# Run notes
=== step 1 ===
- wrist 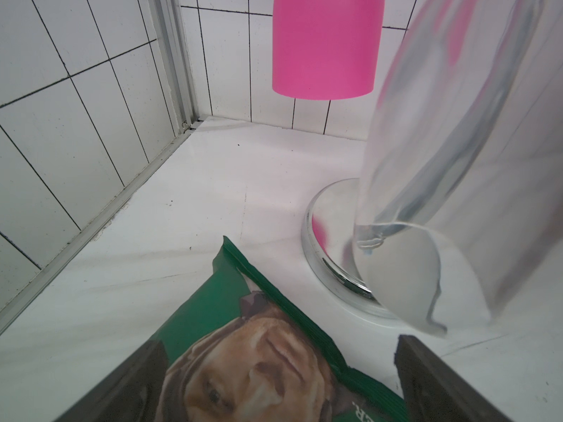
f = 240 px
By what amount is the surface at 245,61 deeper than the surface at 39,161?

13.3 cm

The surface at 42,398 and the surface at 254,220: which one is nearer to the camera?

the surface at 42,398

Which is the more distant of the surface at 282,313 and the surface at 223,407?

the surface at 282,313

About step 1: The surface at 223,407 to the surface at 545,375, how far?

22.0 cm

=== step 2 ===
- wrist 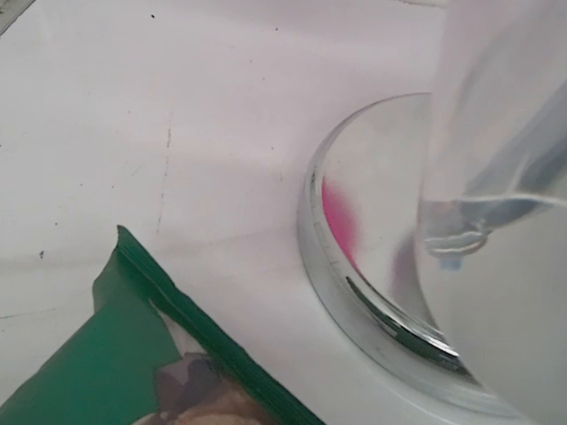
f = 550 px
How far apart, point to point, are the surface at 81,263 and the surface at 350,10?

25.9 cm

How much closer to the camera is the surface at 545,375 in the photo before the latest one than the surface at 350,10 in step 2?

21.4 cm

